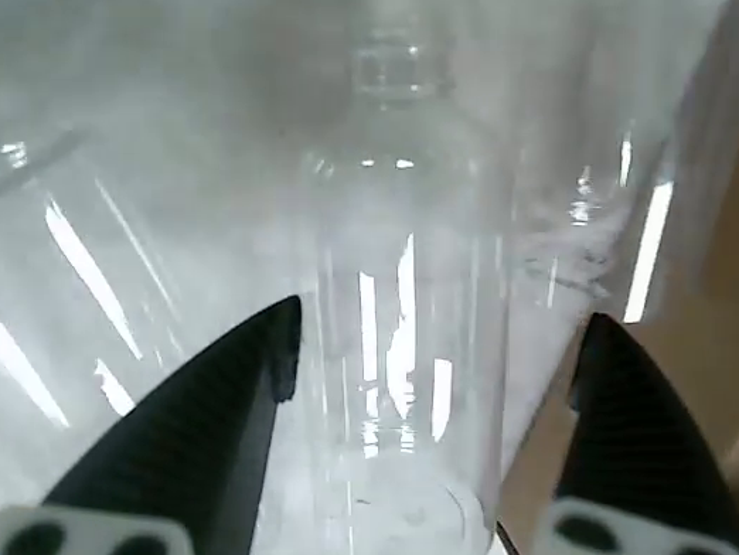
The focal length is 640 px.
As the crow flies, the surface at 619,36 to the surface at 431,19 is 4.2 cm.
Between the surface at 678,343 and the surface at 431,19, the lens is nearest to the surface at 431,19.
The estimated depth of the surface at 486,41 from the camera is 13.4 cm.
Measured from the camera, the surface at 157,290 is 15.1 cm away.
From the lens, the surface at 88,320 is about 15.2 cm away.
